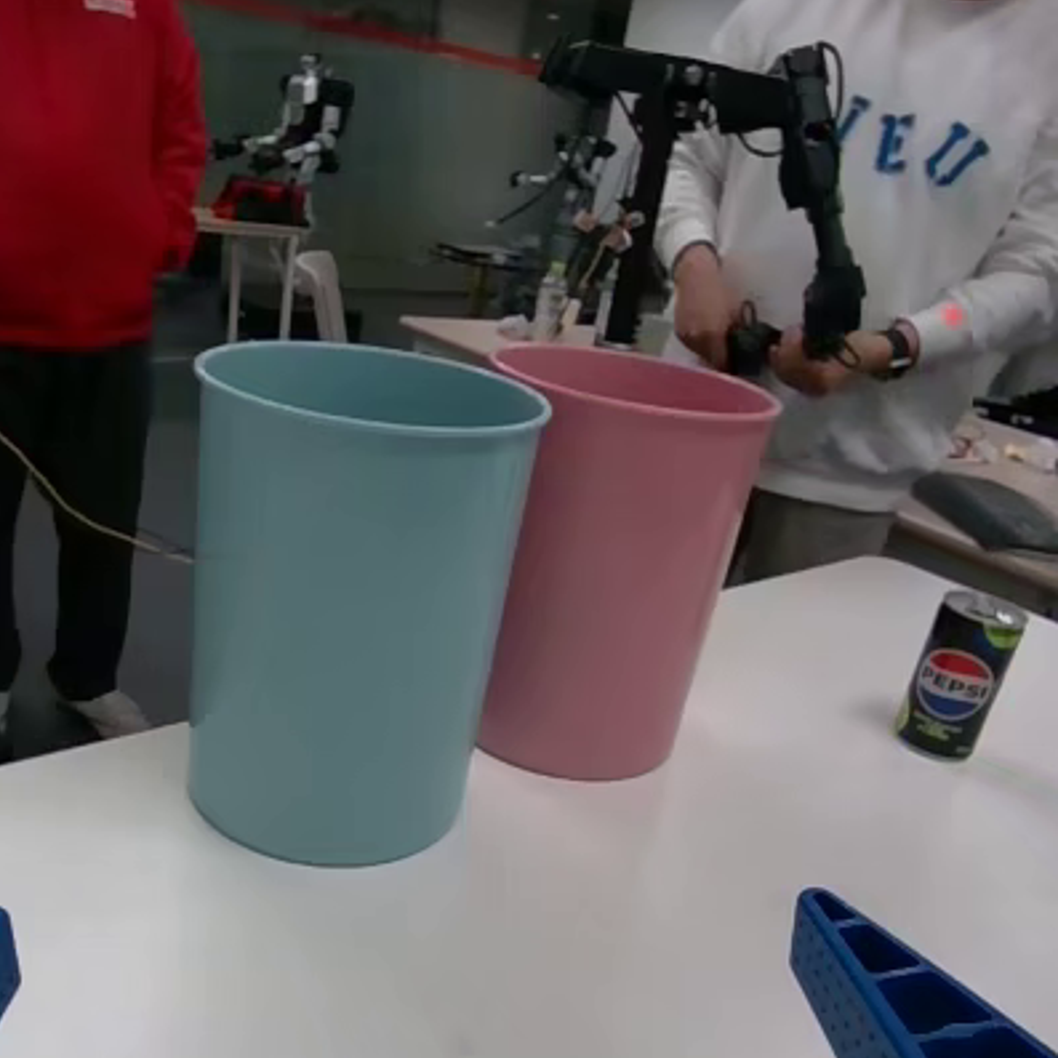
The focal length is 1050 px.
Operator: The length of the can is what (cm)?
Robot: 10.7 cm.
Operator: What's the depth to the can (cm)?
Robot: 65.2 cm.
